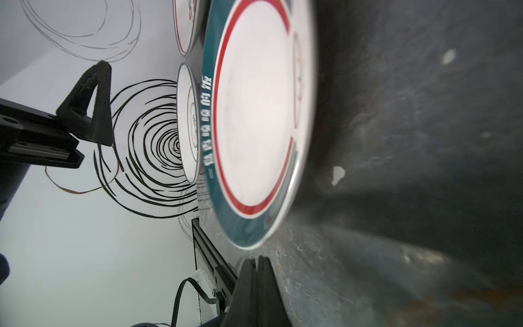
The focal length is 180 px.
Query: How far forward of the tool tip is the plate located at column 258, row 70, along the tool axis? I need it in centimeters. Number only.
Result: 8.1
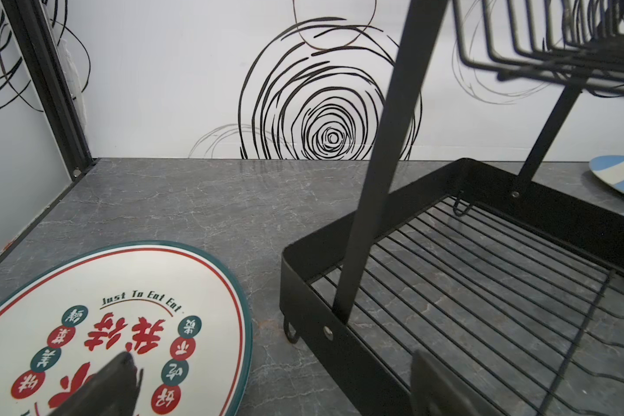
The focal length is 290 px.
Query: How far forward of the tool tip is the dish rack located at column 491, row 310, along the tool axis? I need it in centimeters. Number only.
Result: 12.4
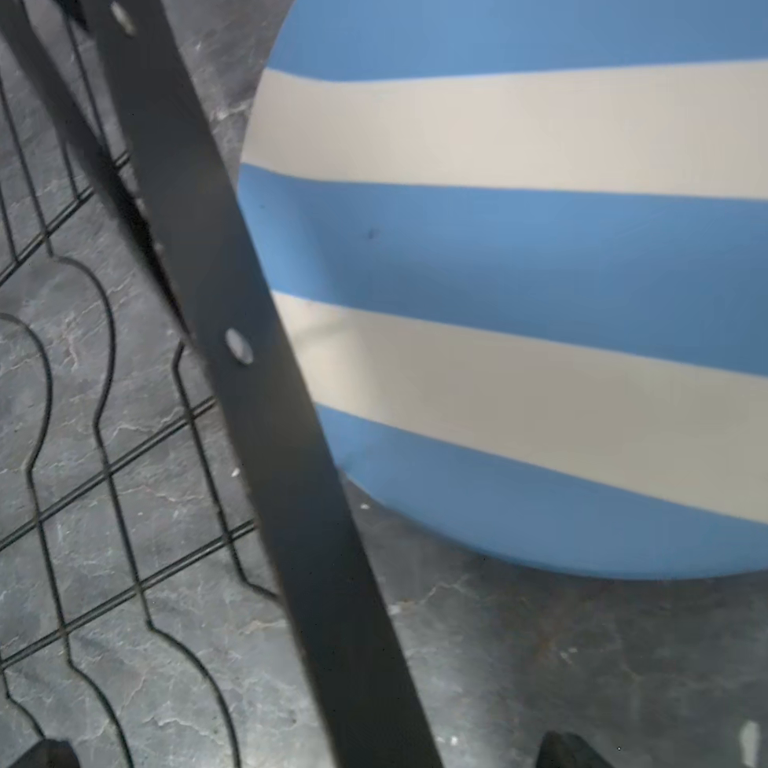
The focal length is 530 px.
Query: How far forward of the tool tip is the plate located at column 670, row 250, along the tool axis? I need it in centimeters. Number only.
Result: 6.8
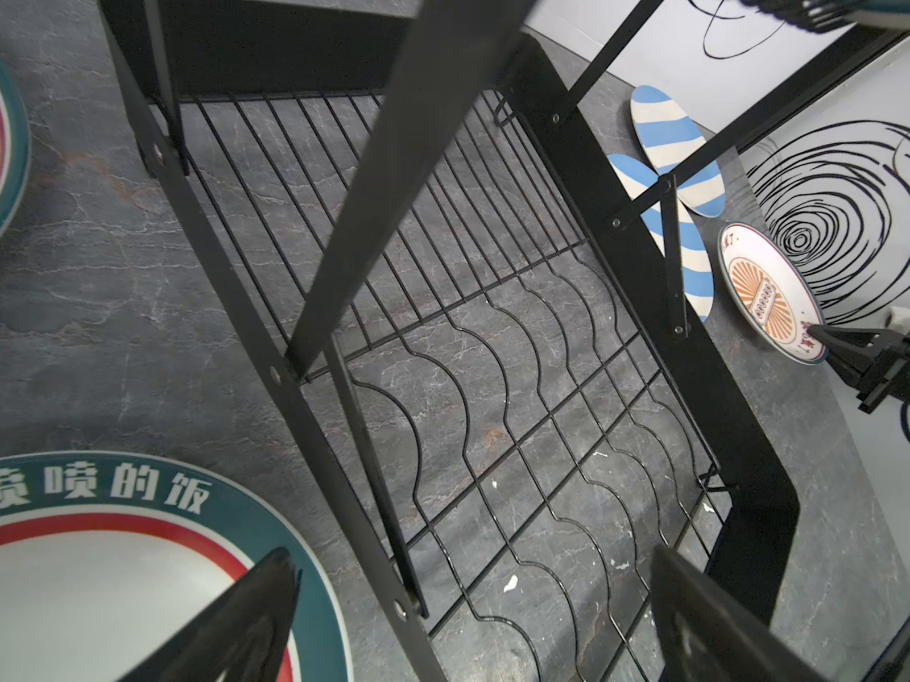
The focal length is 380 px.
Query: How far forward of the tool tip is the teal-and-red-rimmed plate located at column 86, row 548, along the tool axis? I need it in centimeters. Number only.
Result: 3.2
